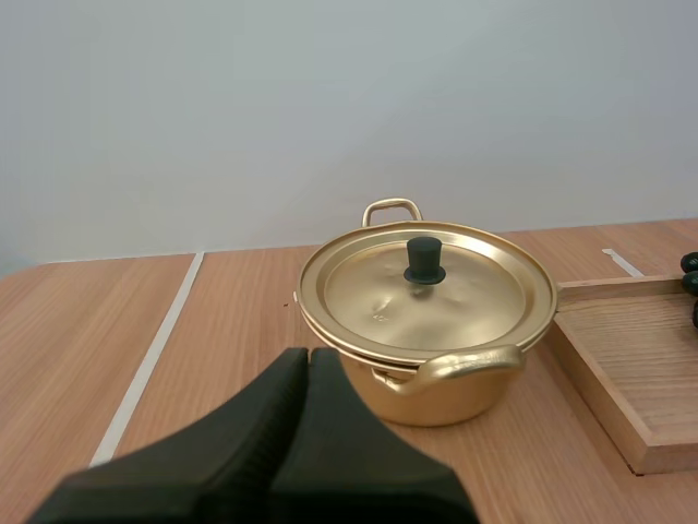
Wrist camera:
Tell me the distance from the viewpoint to point (393, 126).
=> 43.6 cm
Quick one: point (414, 357) or point (498, 179), which is farther out from the camera?
=> Point (498, 179)
How far are point (375, 143) and point (458, 373) from each other?
=> 30.3 cm
Does point (456, 135) lie beyond 100 cm of the camera?
=> No
